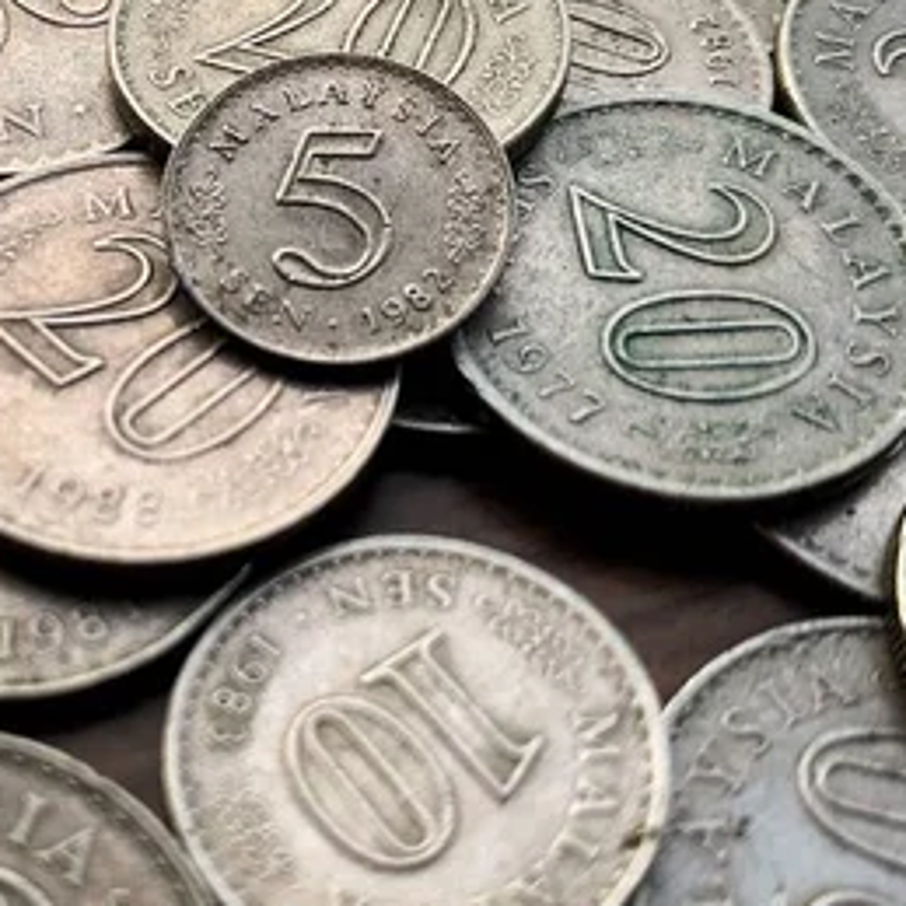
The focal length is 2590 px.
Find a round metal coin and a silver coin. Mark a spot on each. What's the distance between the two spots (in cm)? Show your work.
Round metal coin: at (704, 306), depth: about 11.9 cm
Silver coin: at (418, 767), depth: about 10.7 cm
Difference in the image plane: about 2.4 cm
Depth difference = 11.9 - 10.7 = 1.2 cm
Distance = sqrt(difference in the image plane^2 + depth difference^2) = sqrt(2.4^2 + 1.2^2) = 2.7 cm
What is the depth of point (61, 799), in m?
0.105
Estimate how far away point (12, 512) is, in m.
0.110
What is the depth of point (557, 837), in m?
0.105
